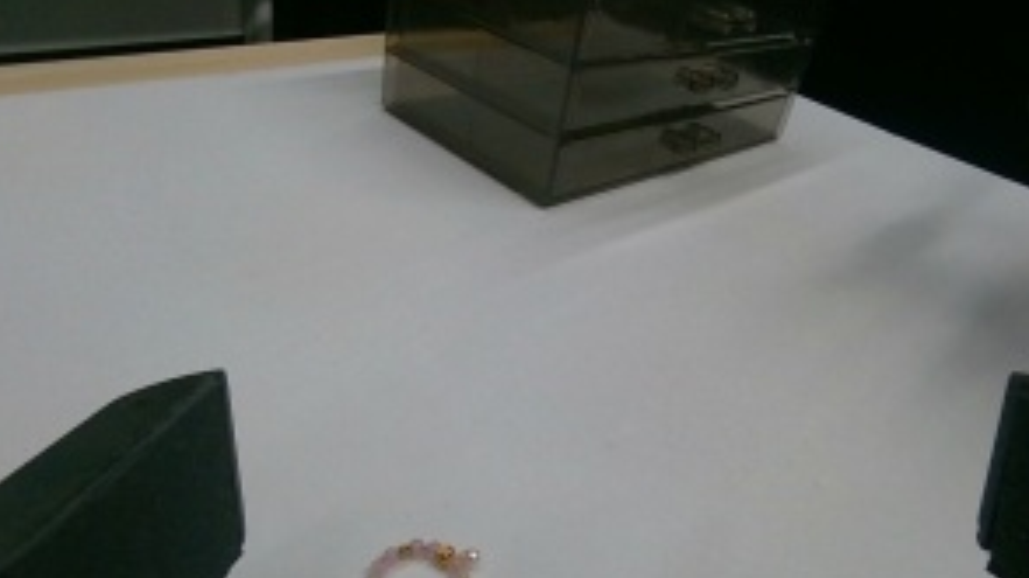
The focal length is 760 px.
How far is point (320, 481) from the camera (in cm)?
21.4
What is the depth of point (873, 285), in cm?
37.4
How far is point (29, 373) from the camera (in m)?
0.225
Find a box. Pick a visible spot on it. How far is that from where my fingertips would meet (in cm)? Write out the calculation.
Where the fingertips would meet: at (607, 397), depth: about 11.4 cm
Box: at (596, 61), depth: about 33.8 cm
Ahead = object depth - fingertip depth = 33.8 - 11.4 = 22.4 cm
Right of the fingertips: about 1.4 cm
Down from the fingertips: about -13.5 cm
Distance = sqrt(ahead^2 + right^2 + down^2) = sqrt(22.4^2 + 1.4^2 + (-13.5)^2) = 26.2 cm
